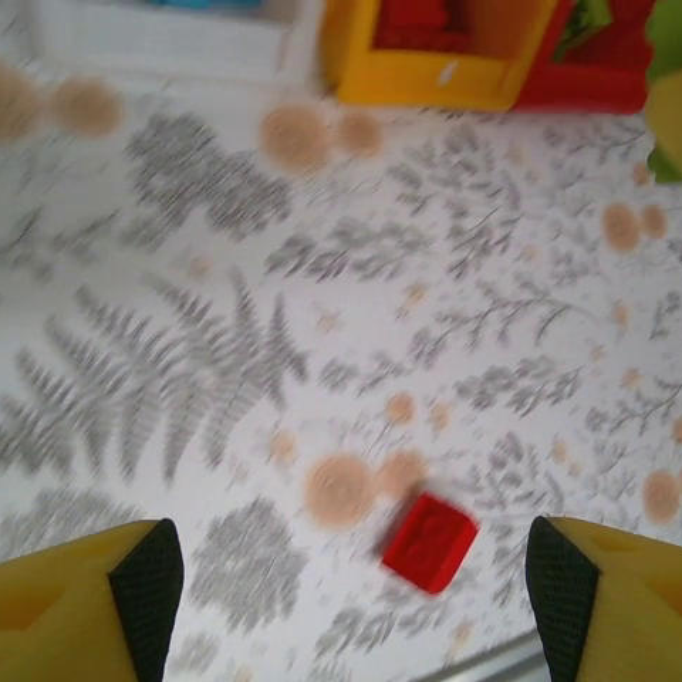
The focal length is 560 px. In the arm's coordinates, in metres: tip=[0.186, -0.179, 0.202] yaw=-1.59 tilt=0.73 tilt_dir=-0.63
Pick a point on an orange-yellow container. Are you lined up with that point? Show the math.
Orange-yellow container: at (364, 74)
Where the gripper would land if lowered straight down: (171, 462)
Gap right in the picture ~ 0.085 m
Gap up in the picture ~ 0.195 m
Picture right, in the arm's axes = (cos(yaw), sin(yaw)) = (cos(-1.59), sin(-1.59)) = (-0.019, -1.000)
Picture up, in the arm's axes = (-sin(yaw), cos(yaw)) = (1.000, -0.019)
Move = gap right * picture right + gap up * picture up = 0.085 * (-0.019, -1.000) + 0.195 * (1.000, -0.019) = (0.193, -0.089) m
Goal = tip + move = (0.186, -0.179) + (0.193, -0.089) = (0.379, -0.268) m
Length of the move = sqrt(0.193**2 + (-0.089)**2) = 0.213 m
Lined up (within 0.02 m)? 0.213 >= 0.02, so no
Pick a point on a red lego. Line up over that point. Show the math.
Red lego: at (428, 550)
Where the gripper would land if lowered straight down: (171, 462)
Gap right in the picture ~ 0.129 m
Gap up in the picture ~ -0.051 m
Picture right, in the arm's axes = (cos(yaw), sin(yaw)) = (cos(-1.59), sin(-1.59)) = (-0.019, -1.000)
Picture up, in the arm's axes = (-sin(yaw), cos(yaw)) = (1.000, -0.019)
Move = gap right * picture right + gap up * picture up = 0.129 * (-0.019, -1.000) + (-0.051) * (1.000, -0.019) = (-0.053, -0.128) m
Goal = tip + move = (0.186, -0.179) + (-0.053, -0.128) = (0.133, -0.307) m
Length of the move = sqrt((-0.053)**2 + (-0.128)**2) = 0.139 m
Lined up already (within 0.02 m)? 0.139 >= 0.02, so no
